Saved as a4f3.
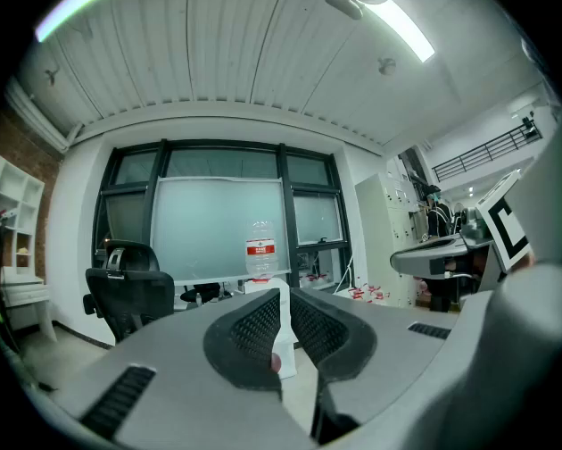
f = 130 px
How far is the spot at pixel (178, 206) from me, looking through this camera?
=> Somewhere near 131 centimetres.
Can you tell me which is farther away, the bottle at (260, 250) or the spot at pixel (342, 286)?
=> The spot at pixel (342, 286), I'd say.
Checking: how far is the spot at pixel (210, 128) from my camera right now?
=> About 133 centimetres from the camera.
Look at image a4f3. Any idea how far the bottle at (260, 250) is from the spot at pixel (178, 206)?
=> Somewhere around 117 centimetres.
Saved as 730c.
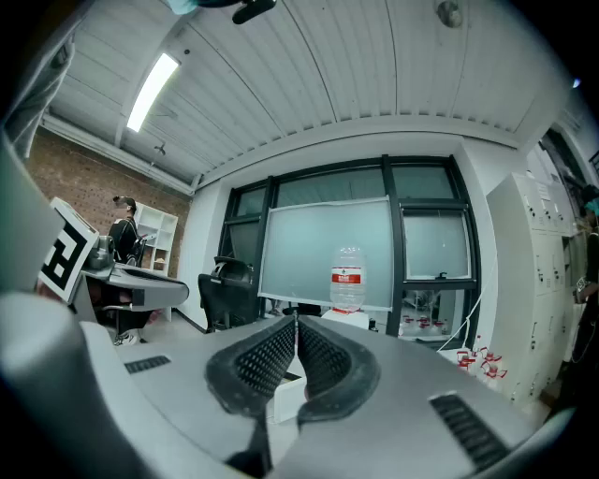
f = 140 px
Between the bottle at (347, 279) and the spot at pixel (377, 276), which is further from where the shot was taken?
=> The more distant is the spot at pixel (377, 276).
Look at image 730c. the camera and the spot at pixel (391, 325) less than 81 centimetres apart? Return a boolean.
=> false
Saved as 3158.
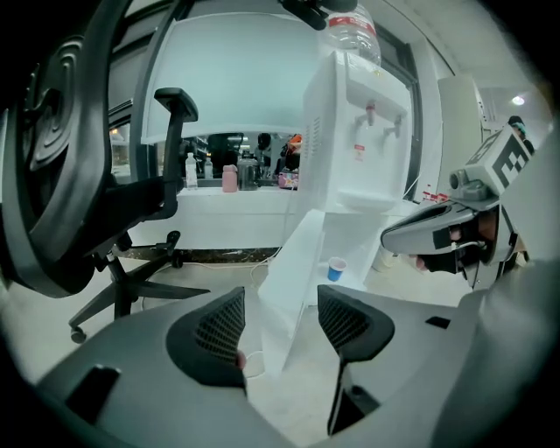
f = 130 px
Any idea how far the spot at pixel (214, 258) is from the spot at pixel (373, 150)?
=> They're about 82 centimetres apart.
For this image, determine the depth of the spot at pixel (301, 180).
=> Maybe 50 centimetres.
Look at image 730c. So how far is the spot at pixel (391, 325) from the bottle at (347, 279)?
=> They're about 83 centimetres apart.
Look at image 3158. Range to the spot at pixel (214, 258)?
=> Maybe 66 centimetres.
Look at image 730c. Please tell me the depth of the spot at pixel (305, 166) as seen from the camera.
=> The camera is 184 centimetres from the spot at pixel (305, 166).
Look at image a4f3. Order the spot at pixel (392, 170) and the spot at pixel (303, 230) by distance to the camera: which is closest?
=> The spot at pixel (303, 230) is closer to the camera.
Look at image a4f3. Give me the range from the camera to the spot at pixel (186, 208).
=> Approximately 134 centimetres.
